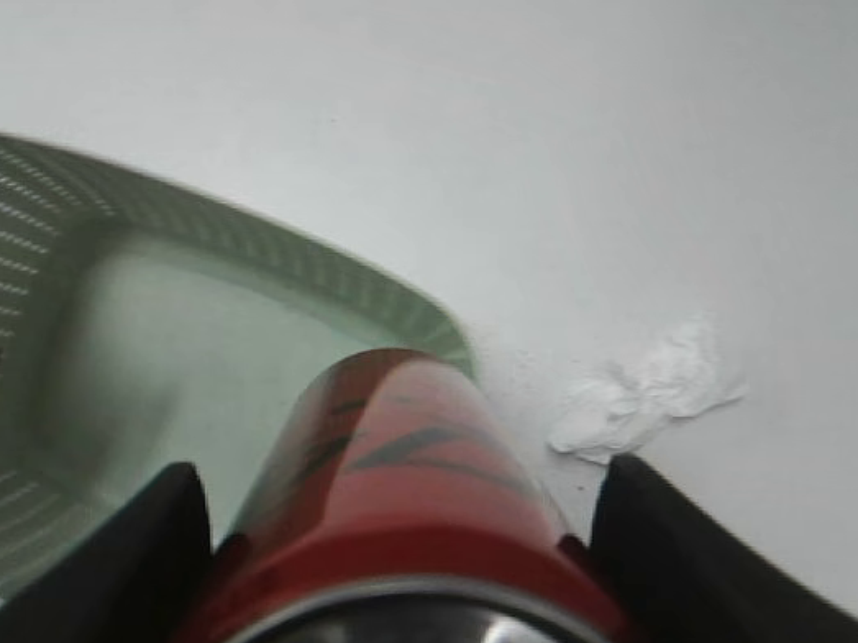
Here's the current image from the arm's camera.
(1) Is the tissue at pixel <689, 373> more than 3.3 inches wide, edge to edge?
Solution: no
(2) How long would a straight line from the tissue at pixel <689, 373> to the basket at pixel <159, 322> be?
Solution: 10.1 inches
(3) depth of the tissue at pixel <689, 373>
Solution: 15.1 inches
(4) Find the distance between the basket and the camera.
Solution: 15.6 inches
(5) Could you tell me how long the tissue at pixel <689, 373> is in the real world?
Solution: 3.9 inches
